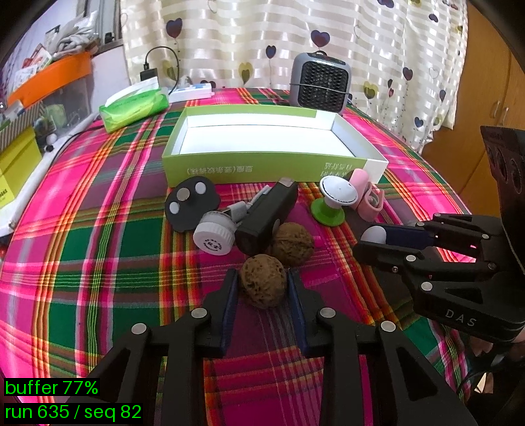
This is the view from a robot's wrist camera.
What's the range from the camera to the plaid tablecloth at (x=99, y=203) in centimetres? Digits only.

15.9

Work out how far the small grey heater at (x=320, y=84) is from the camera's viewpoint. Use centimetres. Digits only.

30.5

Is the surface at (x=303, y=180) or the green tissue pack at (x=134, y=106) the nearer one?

surface at (x=303, y=180)

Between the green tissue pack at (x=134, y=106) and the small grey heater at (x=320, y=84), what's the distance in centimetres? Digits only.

35.2

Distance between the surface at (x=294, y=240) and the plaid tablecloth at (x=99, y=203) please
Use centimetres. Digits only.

19.6

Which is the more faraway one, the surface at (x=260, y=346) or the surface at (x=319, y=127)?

surface at (x=319, y=127)

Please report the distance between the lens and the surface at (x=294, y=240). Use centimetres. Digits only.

12.7

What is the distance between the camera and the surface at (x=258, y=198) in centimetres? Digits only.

15.3

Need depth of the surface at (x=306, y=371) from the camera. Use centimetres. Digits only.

9.3

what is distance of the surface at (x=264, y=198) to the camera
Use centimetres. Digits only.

14.7

